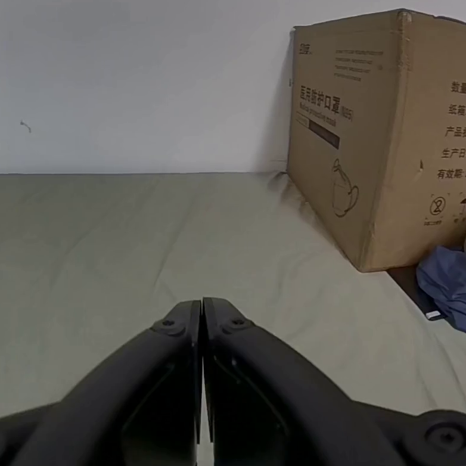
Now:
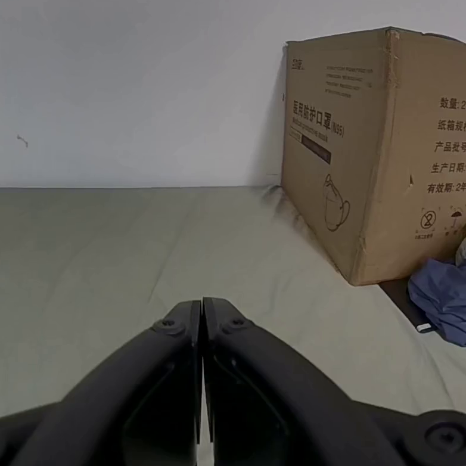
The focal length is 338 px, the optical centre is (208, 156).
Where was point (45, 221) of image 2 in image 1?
[48, 207]
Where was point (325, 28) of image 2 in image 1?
[332, 14]
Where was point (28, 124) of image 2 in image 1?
[31, 110]
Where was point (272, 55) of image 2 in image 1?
[278, 41]
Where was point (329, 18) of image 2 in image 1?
[337, 4]
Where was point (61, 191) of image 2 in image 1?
[64, 177]
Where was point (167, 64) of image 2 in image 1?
[173, 48]
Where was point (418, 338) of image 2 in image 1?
[427, 326]
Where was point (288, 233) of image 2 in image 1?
[295, 219]
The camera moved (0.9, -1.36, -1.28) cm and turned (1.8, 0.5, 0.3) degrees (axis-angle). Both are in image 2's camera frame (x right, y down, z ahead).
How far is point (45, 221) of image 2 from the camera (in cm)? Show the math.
Match in image 1: (48, 207)
Lens distortion: too large to triangulate
Depth by eye: about 86.7 cm
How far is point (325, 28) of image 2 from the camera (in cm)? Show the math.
Match in image 1: (332, 14)
Lens distortion: too large to triangulate
Depth by eye: about 107.6 cm
